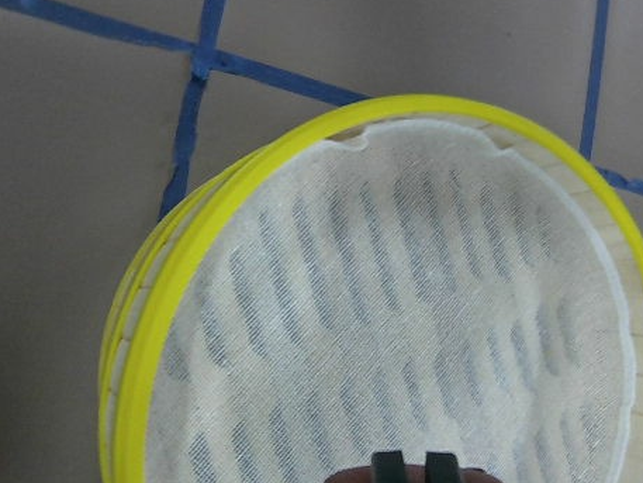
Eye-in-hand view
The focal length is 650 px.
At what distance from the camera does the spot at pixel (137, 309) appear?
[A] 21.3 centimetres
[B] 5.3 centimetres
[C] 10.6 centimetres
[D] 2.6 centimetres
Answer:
[A]
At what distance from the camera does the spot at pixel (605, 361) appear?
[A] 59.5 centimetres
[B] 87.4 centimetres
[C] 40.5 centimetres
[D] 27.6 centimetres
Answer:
[D]
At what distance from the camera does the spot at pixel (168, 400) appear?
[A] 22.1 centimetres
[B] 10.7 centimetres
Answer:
[A]
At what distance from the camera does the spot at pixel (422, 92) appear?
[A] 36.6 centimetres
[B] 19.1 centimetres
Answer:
[A]
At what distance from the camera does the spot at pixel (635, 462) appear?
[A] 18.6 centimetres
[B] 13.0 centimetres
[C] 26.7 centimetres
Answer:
[C]
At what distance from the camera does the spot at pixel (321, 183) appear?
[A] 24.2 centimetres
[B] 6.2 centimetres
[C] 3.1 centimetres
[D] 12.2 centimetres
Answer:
[A]
